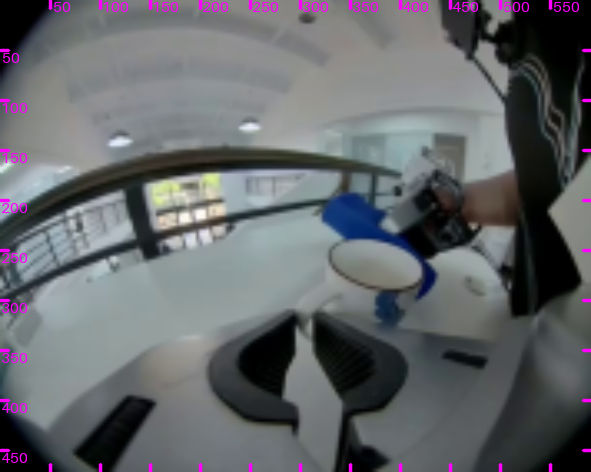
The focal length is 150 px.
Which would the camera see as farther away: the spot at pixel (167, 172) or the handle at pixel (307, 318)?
the spot at pixel (167, 172)

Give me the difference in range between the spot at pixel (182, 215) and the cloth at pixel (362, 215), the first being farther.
5.34m

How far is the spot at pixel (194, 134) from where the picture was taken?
4.37m

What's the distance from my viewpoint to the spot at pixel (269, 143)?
4.90m

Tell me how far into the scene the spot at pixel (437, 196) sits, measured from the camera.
0.15m

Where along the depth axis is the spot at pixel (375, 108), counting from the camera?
2.23m

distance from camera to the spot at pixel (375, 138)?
3.97m

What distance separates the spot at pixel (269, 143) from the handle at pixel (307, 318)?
5.98m

